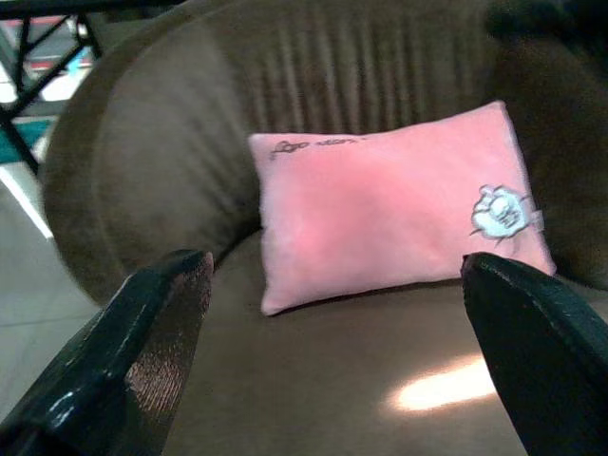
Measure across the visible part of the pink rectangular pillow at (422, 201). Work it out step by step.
True span ~ 36.7 cm
Opposite edges: (262, 225), (529, 186)
Apparent span = sqrt((529 - 262)**2 + (225 - 186)**2) = 270 px
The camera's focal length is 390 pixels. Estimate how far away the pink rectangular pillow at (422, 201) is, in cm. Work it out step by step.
Depth = focal length * true span / apparent span = 390 * 36.7 / 270 = 53.0 cm
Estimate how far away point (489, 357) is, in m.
0.089
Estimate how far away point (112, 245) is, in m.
0.467
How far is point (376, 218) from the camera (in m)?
0.492
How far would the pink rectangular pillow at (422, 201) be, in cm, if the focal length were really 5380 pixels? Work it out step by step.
Depth = focal length * true span / apparent span = 5380 * 36.7 / 270 = 731.3 cm
